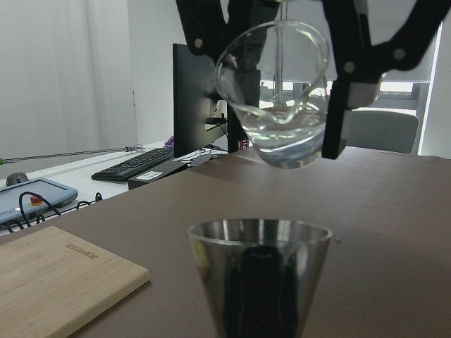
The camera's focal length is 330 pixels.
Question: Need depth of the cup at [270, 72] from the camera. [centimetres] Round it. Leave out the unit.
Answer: 15

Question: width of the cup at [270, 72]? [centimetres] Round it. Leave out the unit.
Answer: 5

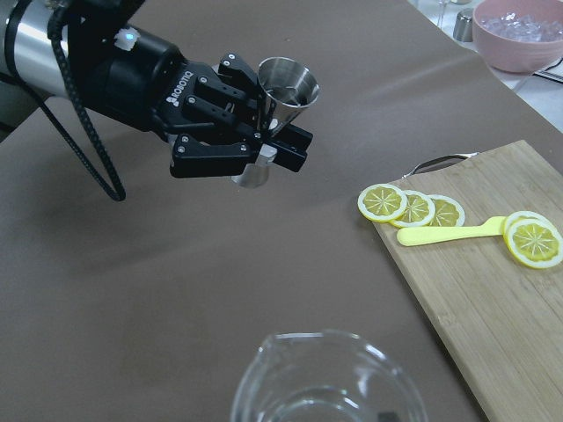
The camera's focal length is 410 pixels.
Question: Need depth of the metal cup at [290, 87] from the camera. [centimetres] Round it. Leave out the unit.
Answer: 33

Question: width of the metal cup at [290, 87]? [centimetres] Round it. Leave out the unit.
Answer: 4

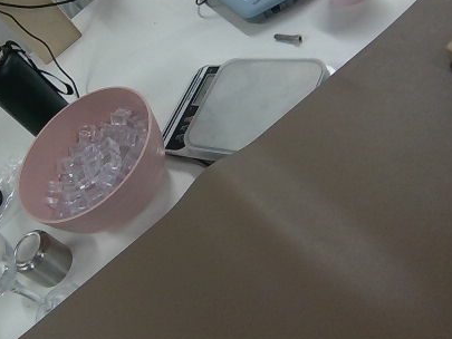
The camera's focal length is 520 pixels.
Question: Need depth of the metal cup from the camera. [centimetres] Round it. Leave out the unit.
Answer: 62

